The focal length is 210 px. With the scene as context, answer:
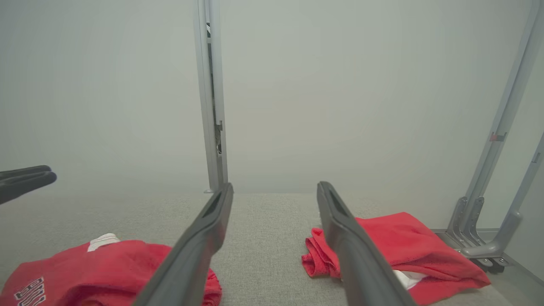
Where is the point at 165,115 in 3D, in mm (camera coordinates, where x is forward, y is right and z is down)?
(715, -357, -127)

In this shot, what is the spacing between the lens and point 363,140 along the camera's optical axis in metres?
0.763

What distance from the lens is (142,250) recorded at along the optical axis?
0.237 metres

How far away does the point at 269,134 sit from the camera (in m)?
0.756

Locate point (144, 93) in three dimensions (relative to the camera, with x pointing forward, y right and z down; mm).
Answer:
(688, -413, -198)

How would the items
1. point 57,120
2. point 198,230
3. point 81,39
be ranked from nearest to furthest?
point 198,230
point 81,39
point 57,120

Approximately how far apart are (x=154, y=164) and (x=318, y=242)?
0.688 metres

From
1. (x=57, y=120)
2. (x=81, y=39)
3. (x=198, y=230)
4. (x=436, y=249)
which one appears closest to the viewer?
(x=198, y=230)

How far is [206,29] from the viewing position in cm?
64.3

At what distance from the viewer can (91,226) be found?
1.162 feet

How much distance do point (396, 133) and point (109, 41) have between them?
3.294ft

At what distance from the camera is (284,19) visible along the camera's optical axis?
0.640m

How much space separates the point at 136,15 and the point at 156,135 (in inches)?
14.70

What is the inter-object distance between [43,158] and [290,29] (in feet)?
3.282

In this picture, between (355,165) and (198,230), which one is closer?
(198,230)

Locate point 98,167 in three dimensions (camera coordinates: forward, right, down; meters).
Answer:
(0.766, -0.634, 0.052)

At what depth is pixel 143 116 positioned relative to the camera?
0.712 metres

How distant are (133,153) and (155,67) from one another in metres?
0.317

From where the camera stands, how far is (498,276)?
698 mm

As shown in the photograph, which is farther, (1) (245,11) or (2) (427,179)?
(2) (427,179)

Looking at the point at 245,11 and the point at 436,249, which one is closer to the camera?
the point at 436,249

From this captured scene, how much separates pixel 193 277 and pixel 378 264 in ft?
0.181

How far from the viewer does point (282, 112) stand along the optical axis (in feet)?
2.401
